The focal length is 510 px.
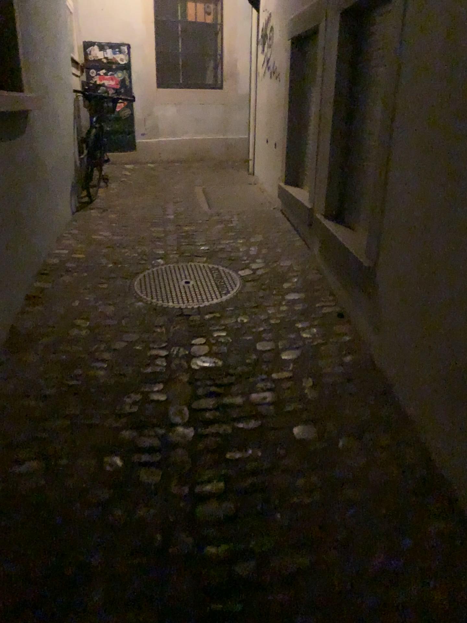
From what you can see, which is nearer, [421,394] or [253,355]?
[421,394]

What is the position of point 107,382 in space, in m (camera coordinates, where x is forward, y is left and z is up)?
(2.24, 0.55, -0.34)

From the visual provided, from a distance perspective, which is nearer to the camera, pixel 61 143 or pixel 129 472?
pixel 129 472

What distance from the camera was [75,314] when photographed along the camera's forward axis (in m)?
2.81

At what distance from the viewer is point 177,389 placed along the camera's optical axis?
221 cm

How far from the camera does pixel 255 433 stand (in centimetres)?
194

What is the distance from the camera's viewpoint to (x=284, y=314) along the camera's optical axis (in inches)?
112

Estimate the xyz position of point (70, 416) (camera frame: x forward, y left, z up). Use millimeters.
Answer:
(2012, 633, -436)

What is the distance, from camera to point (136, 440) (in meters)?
1.89

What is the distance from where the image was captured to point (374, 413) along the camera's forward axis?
79.5 inches

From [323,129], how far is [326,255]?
2.85 feet

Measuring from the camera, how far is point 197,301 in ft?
9.98

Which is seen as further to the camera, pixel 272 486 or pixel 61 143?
pixel 61 143

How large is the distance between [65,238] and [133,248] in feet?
1.71

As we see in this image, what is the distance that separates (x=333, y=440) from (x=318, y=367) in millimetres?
506

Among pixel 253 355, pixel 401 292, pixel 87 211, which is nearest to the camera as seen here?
pixel 401 292

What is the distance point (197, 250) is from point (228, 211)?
1019 millimetres

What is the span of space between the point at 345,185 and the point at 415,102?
51.6 inches

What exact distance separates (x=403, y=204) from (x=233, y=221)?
8.43ft

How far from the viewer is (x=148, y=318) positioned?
9.25ft

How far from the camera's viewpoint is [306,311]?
287cm

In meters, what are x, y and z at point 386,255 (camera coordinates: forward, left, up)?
(2.23, -0.67, 0.21)

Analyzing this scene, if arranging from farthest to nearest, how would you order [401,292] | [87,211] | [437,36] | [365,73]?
[87,211]
[365,73]
[401,292]
[437,36]
